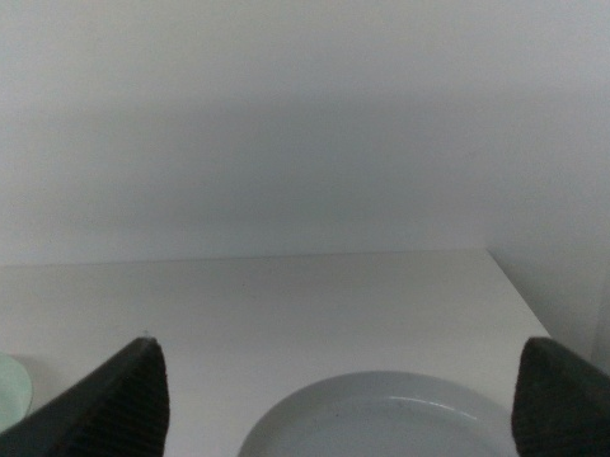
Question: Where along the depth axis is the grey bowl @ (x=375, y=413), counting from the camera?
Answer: 15.6 in, roughly.

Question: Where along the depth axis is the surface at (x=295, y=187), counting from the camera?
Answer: 24.8 in, roughly.

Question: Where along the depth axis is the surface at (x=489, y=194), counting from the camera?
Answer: 25.2 in, roughly.

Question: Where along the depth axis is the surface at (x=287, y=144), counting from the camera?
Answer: 24.1 in, roughly.

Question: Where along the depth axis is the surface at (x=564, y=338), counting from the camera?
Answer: 27.8 in, roughly.

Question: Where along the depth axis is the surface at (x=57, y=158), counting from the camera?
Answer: 24.2 in, roughly.

